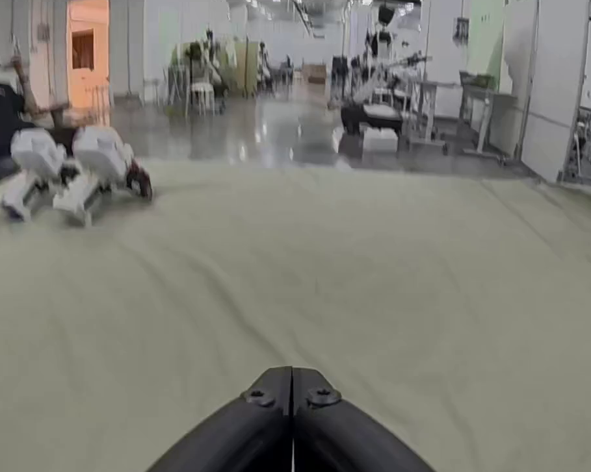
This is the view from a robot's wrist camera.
Compare the depth of the surface at (385, 169) and the surface at (413, 133); which is closer to the camera?
A: the surface at (413, 133)
B: the surface at (385, 169)
Answer: B
Of the two, the surface at (398, 300) and the surface at (253, 218), which is closest to the camera?
A: the surface at (253, 218)
B: the surface at (398, 300)
Answer: B
When you look at this picture and think about how far things are from the camera, which would you say is nearer, the surface at (500, 49) or the surface at (89, 325)?
A: the surface at (89, 325)
B: the surface at (500, 49)
Answer: A
At what distance from the camera does the surface at (280, 149) appear?
A: 8.3 m
B: 5.4 m
C: 3.5 m
D: 2.3 m
Answer: C
What's the straight distance from the surface at (413, 133) over to the surface at (398, 300)?
A: 7.7 m
B: 15.3 m
C: 2.0 m
D: 3.9 m
Answer: D
